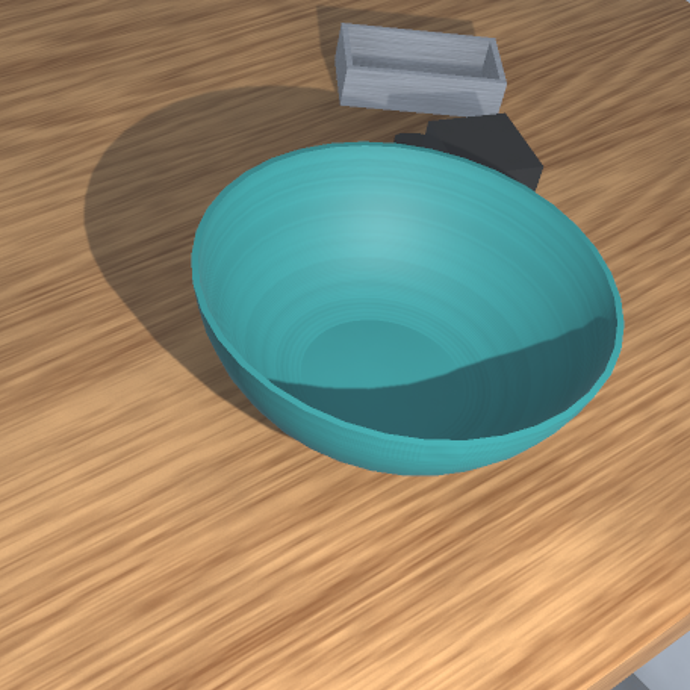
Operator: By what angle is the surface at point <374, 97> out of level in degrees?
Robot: 90°.
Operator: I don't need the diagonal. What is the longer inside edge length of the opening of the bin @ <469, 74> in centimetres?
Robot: 8.6cm.
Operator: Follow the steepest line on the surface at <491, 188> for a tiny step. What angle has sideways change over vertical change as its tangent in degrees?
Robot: 14°.
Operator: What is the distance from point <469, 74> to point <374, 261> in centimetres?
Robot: 20.6cm.
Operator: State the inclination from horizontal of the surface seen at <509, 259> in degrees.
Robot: 58°.
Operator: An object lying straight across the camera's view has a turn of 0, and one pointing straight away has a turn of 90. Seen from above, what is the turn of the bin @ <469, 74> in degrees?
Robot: 4°.
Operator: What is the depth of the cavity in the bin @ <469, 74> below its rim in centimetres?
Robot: 2.2cm.
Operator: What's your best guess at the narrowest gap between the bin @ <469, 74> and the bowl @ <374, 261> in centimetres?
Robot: 13.0cm.
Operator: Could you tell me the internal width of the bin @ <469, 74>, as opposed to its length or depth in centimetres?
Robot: 3.9cm.
